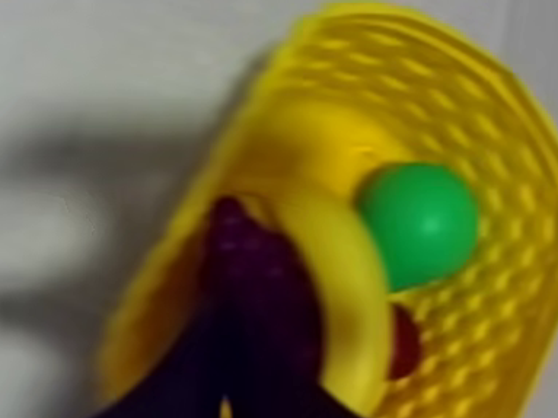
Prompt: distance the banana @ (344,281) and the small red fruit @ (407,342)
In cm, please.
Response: 6 cm

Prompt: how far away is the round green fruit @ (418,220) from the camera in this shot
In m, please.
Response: 0.26 m

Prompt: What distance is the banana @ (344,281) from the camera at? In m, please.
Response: 0.24 m

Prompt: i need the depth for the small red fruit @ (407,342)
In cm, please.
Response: 28 cm

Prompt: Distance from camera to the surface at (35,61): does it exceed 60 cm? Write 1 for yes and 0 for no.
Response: 0

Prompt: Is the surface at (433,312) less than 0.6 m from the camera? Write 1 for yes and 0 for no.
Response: 1

